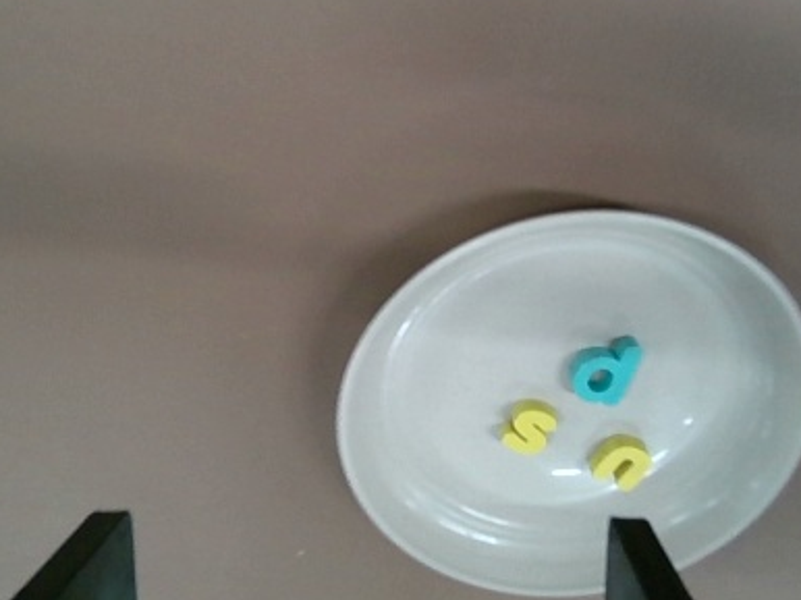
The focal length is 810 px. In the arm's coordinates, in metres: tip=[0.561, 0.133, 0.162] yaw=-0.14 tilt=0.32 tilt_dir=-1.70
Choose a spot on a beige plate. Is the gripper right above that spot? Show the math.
Beige plate: at (719, 302)
Where the gripper would land: (395, 214)
Error right in the image ≈ 0.130 m
Error up in the image ≈ -0.037 m
Image right, in the arm's axes = (cos(yaw), sin(yaw)) = (cos(-0.14), sin(-0.14)) = (0.990, -0.140)
Image up, in the arm's axes = (-sin(yaw), cos(yaw)) = (0.140, 0.990)
Move = error right · image right + error up · image up = 0.130 · (0.990, -0.140) + (-0.037) · (0.140, 0.990) = (0.124, -0.055) m
Target = tip + move = (0.561, 0.133) + (0.124, -0.055) = (0.685, 0.078) m
Length of the move = √(0.124² + (-0.055)²) = 0.136 m
Lined up (within 0.02 m)? 0.136 ≥ 0.02, so no
